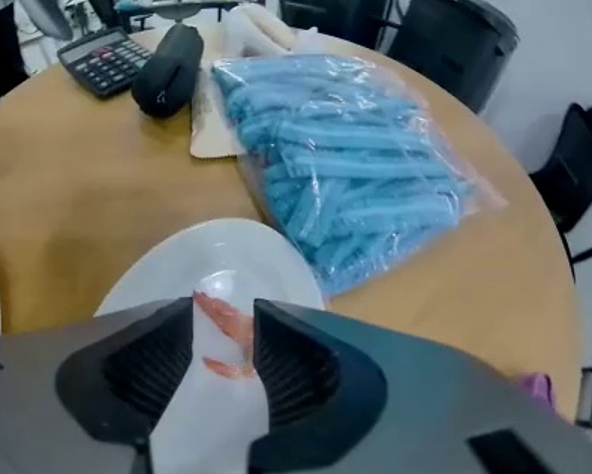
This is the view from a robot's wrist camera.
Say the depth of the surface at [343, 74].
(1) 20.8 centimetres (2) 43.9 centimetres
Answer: 1
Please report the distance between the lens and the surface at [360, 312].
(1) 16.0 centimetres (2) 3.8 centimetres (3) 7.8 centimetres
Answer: 1
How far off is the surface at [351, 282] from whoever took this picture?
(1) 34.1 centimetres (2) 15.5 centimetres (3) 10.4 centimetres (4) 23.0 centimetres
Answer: 2
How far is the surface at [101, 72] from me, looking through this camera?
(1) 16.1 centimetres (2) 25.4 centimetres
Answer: 1
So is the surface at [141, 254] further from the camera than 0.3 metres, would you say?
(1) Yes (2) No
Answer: 2
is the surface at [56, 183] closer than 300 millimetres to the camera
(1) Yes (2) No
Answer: 1
